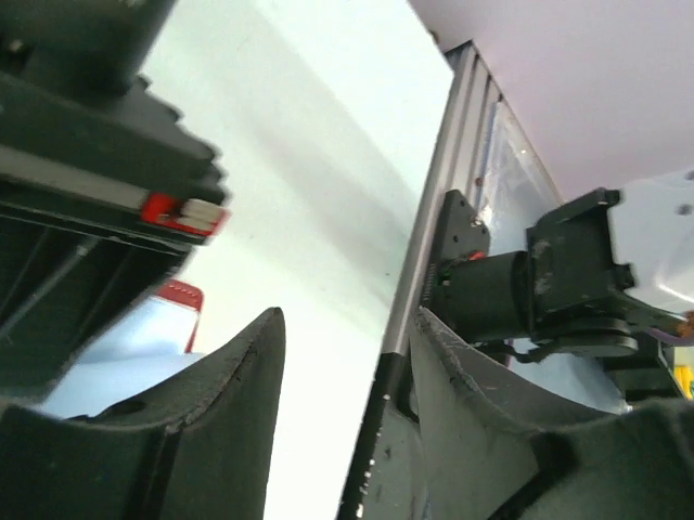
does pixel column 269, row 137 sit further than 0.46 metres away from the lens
no
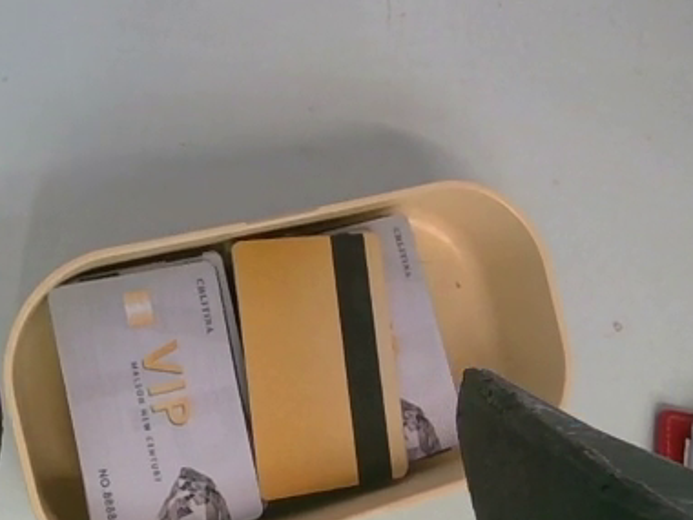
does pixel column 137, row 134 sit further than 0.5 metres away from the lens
no
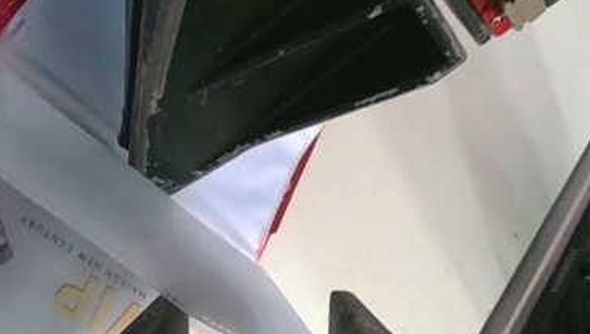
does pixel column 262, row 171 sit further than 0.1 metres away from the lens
yes
